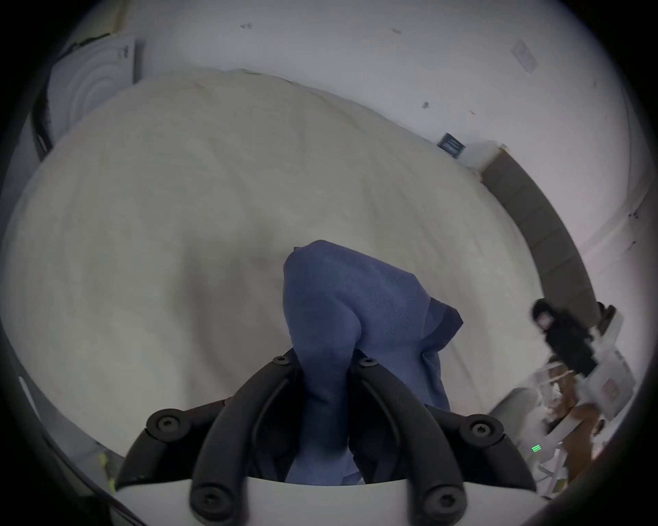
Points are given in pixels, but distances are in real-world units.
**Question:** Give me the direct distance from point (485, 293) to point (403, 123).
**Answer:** roughly 982 mm

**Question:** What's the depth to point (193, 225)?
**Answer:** roughly 177 mm

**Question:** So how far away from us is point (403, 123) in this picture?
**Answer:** roughly 846 mm

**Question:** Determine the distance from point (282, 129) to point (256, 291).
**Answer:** roughly 331 mm

